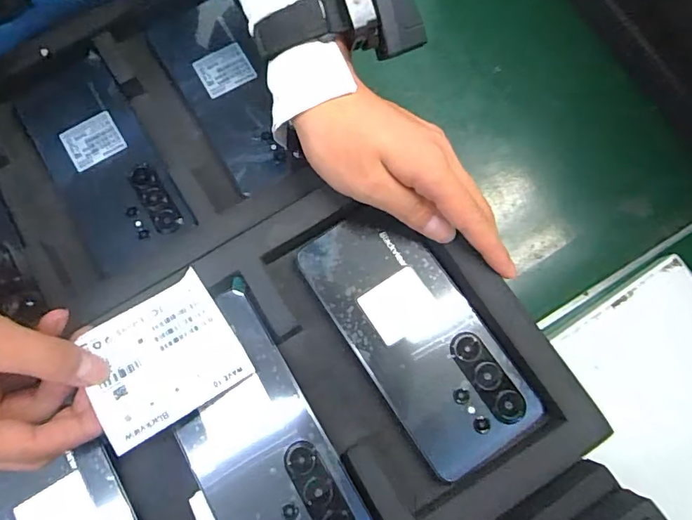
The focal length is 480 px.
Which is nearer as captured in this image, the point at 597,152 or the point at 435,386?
the point at 435,386

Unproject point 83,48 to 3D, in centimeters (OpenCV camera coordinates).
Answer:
(-20.6, -16.6, 37.9)

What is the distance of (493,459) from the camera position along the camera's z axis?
0.281 m

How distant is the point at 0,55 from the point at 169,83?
4.93 inches

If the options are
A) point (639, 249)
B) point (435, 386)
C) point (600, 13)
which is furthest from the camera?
point (600, 13)

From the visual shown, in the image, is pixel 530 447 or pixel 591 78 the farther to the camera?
pixel 591 78

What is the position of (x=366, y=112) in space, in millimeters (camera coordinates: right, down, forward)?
(12, -88, 288)

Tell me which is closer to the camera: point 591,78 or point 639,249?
point 639,249

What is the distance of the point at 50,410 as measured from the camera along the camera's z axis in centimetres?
27.2

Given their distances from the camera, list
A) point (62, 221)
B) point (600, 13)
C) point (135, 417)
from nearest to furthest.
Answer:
1. point (135, 417)
2. point (62, 221)
3. point (600, 13)

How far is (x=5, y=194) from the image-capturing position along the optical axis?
1.196ft

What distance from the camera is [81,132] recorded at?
0.368m

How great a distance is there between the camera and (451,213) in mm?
285

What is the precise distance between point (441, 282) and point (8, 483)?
0.943 feet

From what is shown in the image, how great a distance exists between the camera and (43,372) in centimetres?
24.6

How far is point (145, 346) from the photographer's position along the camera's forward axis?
28.4cm

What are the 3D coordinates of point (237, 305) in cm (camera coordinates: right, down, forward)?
(-7.0, 2.9, 31.0)

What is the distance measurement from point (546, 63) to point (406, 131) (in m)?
0.280

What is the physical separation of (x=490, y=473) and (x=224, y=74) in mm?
343

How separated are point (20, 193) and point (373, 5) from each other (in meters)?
0.292

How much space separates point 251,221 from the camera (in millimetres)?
347

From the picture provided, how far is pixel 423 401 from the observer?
29.2cm

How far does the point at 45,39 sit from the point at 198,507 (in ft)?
1.163
